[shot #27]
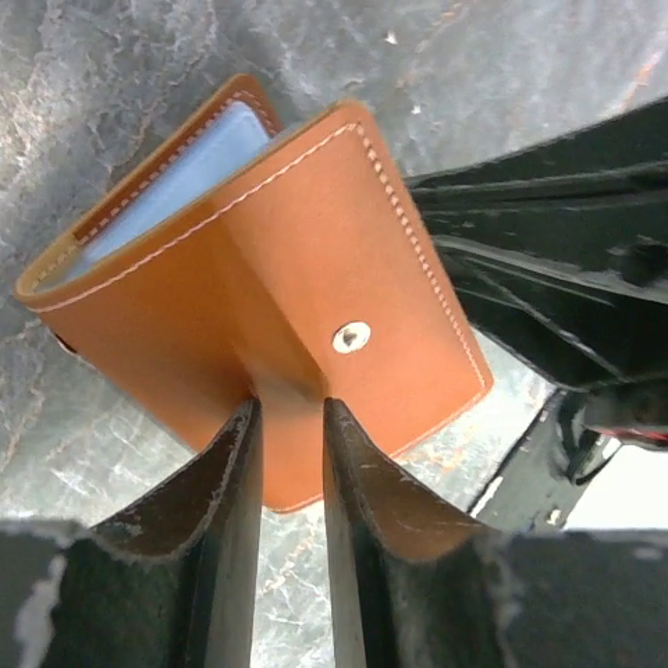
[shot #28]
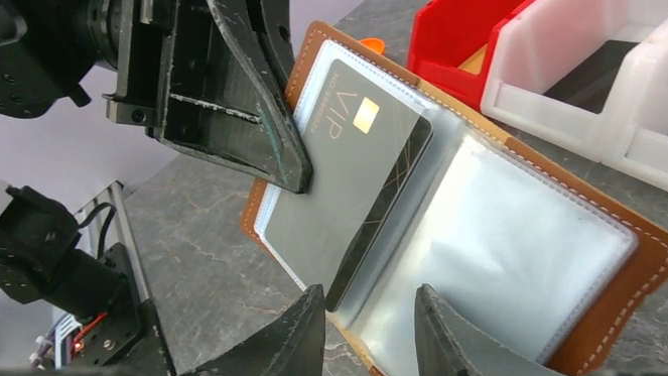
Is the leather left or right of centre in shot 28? right
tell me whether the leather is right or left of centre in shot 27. left
